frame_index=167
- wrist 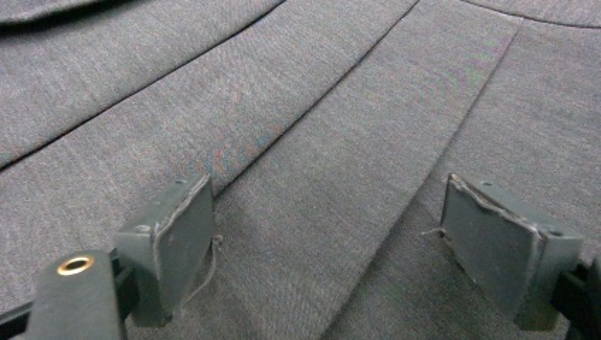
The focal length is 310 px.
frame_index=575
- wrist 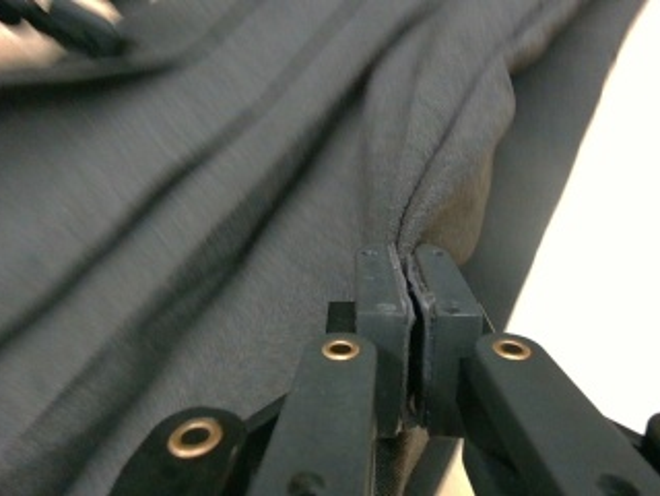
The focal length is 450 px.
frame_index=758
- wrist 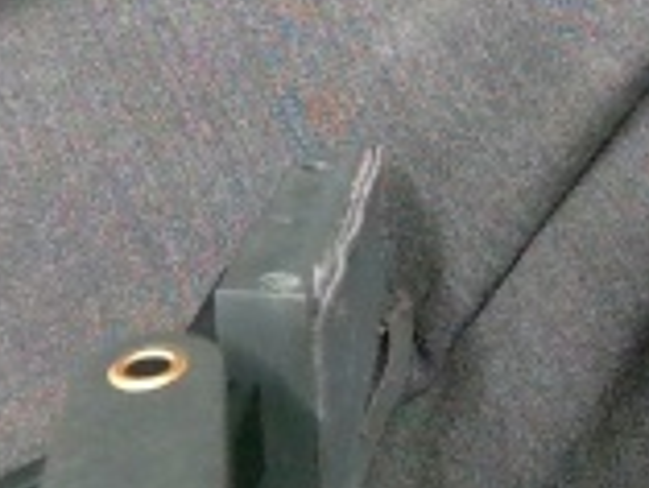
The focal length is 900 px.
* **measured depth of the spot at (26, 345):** 4.8 in
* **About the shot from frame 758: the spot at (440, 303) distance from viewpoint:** 4.2 in
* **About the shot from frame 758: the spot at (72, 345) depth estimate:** 4.7 in
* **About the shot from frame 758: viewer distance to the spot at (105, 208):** 5.1 in
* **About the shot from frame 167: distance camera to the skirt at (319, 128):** 4.8 in
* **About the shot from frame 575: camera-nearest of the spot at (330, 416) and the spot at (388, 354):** the spot at (330, 416)
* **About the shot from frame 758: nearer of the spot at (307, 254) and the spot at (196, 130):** the spot at (307, 254)
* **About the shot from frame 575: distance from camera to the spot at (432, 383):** 3.1 in
